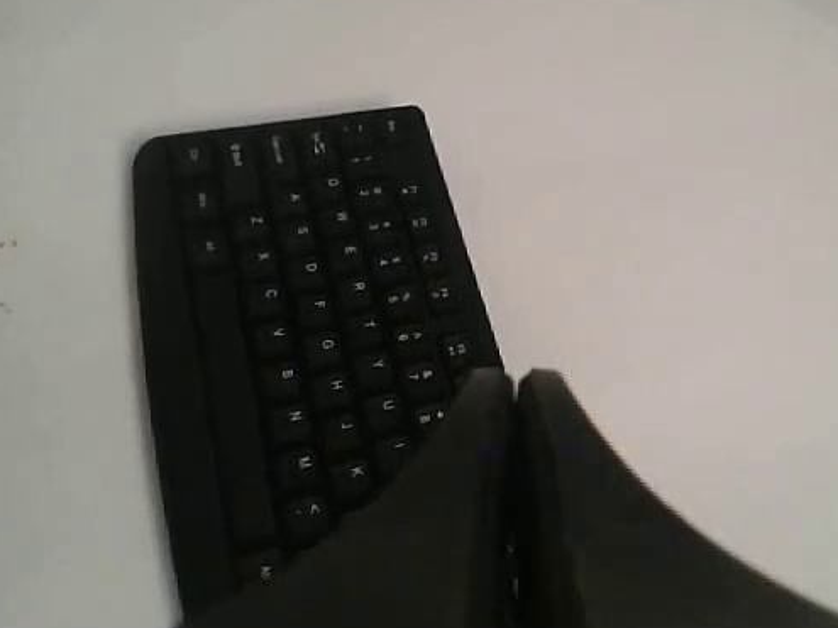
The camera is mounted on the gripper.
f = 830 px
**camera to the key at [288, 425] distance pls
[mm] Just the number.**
343

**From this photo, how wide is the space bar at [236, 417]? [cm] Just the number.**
2

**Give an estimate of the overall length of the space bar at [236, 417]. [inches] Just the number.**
5

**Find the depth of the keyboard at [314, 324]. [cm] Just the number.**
37

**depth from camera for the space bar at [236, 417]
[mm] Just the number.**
341

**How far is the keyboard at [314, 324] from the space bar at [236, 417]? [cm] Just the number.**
5

